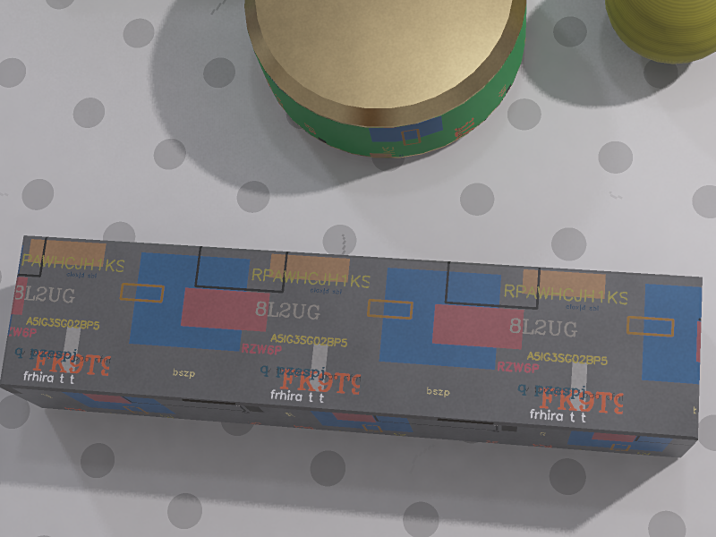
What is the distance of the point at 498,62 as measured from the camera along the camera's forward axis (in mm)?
390

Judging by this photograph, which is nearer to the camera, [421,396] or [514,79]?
[421,396]

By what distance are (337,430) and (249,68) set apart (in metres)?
0.12

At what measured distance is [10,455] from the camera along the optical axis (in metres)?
0.41

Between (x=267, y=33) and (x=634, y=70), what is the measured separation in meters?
0.12

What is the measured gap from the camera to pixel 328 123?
1.303 feet

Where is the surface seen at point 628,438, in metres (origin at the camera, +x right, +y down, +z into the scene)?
(0.073, 0.046, 0.360)

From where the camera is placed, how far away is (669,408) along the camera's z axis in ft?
1.16

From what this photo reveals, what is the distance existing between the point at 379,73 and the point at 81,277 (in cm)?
10.4

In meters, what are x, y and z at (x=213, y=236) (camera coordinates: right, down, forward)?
(-0.045, -0.010, 0.420)

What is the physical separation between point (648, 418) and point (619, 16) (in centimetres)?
12.1

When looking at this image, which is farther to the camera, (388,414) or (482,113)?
(482,113)

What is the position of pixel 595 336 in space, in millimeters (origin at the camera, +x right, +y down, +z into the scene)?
(64, 18, 360)

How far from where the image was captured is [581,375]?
35.8cm

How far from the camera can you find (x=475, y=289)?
36.7 cm

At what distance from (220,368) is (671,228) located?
0.14 metres

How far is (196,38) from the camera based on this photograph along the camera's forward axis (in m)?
0.44

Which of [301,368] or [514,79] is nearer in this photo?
[301,368]

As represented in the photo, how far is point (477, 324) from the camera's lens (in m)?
0.36

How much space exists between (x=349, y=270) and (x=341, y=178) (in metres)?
0.06

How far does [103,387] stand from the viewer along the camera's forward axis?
1.218ft
